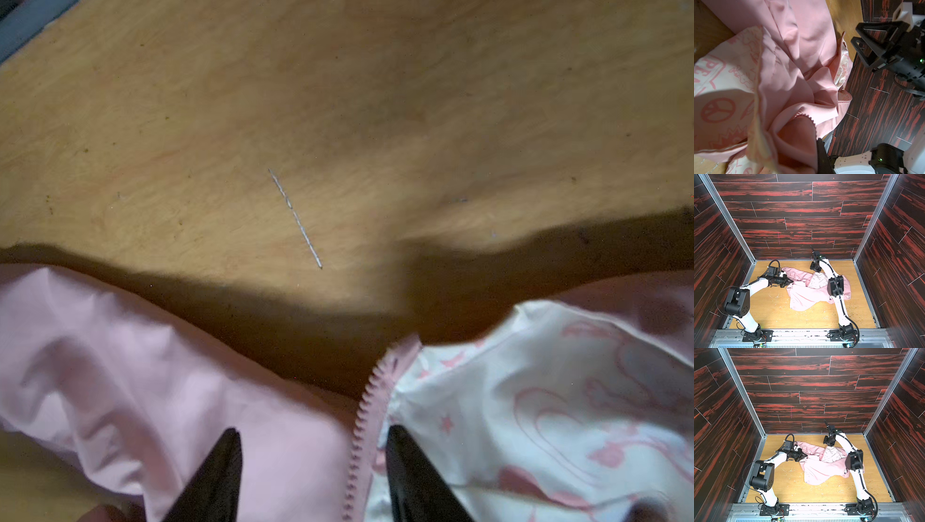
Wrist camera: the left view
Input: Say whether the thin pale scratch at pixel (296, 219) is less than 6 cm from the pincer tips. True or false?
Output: false
